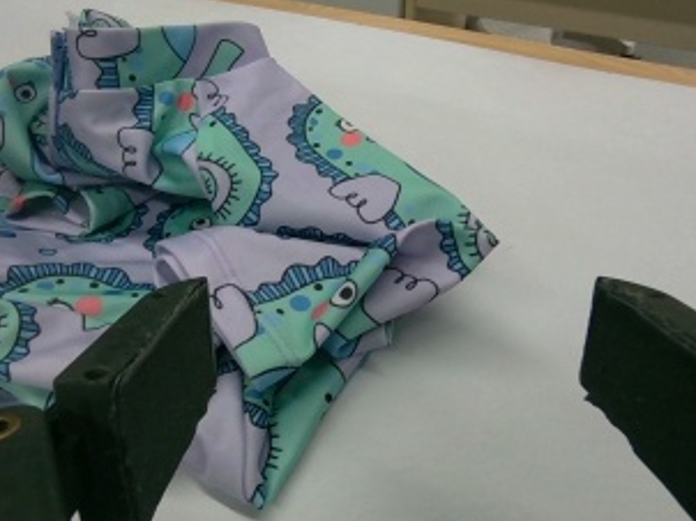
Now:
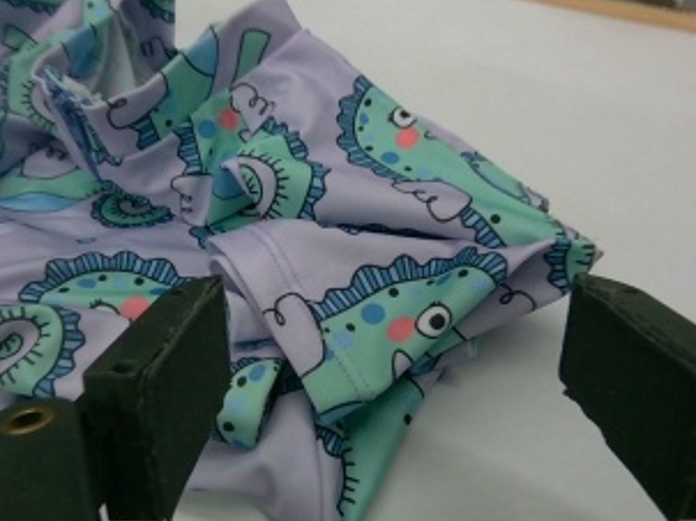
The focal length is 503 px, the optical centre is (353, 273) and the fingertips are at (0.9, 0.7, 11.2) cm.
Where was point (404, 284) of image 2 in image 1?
[327, 280]
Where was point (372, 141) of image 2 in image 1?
[319, 140]
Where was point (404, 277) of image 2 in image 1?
[327, 275]
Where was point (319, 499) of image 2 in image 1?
[242, 463]
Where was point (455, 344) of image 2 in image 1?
[369, 328]
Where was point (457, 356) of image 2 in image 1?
[374, 341]
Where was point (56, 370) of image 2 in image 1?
[12, 355]
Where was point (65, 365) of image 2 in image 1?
[21, 351]
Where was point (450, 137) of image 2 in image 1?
[388, 148]
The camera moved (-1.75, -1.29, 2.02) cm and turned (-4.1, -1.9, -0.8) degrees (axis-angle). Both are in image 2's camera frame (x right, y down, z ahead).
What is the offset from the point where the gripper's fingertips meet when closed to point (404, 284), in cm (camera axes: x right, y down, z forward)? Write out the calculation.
Same point in image 1: (327, 280)
Lens distortion: small
Without the rotation = (327, 280) rotated by (4.1, 1.9, 0.8) degrees = (344, 244)
Disparity in x = 344 - 404 = -60 px
Pixels from centre = 344 - 353 = -9 px
Depth = (focal length × move right - pixels from centre × move ahead) / disparity = (503 × (-1.75) - (-9) × 2.02) / (-60) = (-880.25 - (-18.18)) / (-60) = -862.07 / (-60) = 14.4 cm
Right of the camera = (x - centre x) × depth / focal length = (404 - 353) × 14.4 / 503 = 1.5 cm
Down from the camera = (y - centre y) × depth / focal length = (284 - 273) × 14.4 / 503 = 0.3 cm
Offset = (right, down, depth) - fingertips = (1.5, 0.3, 14.4) - (0.9, 0.7, 11.2) = (0.6, -0.4, 3.2) cm
Would closing now pinch that exact spot? no
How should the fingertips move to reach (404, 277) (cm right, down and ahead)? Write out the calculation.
Same point in image 1: (327, 275)
Lens distortion: small
Without the rotation = (327, 275) rotated by (4.1, 1.9, 0.8) degrees = (344, 239)
Disparity in x = 344 - 404 = -60 px
Pixels from centre = 344 - 353 = -9 px
Depth = (focal length × move right - pixels from centre × move ahead) / disparity = (503 × (-1.75) - (-9) × 2.02) / (-60) = (-880.25 - (-18.18)) / (-60) = -862.07 / (-60) = 14.4 cm
Right of the camera = (x - centre x) × depth / focal length = (404 - 353) × 14.4 / 503 = 1.5 cm
Down from the camera = (y - centre y) × depth / focal length = (277 - 273) × 14.4 / 503 = 0.1 cm
Offset = (right, down, depth) - fingertips = (1.5, 0.1, 14.4) - (0.9, 0.7, 11.2) = (0.6, -0.6, 3.2) cm
Would closing now pinch that exact spot? no
